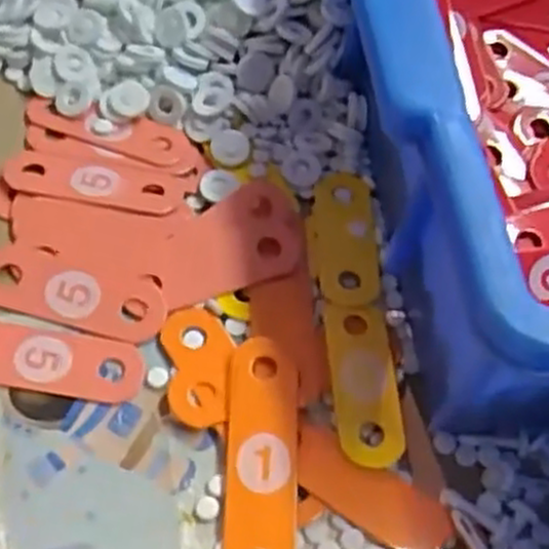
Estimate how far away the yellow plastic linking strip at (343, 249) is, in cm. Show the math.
Endpoints: (336, 173), (347, 307)
Actual size ~ 5.2 cm
Apparent size = sqrt((347 - 336)**2 + (307 - 173)**2) = 134 px
Focal length ~ 810 px
Distance from the camera = focal length * actual size / apparent size = 810 * 5.2 / 134 = 31.4 cm
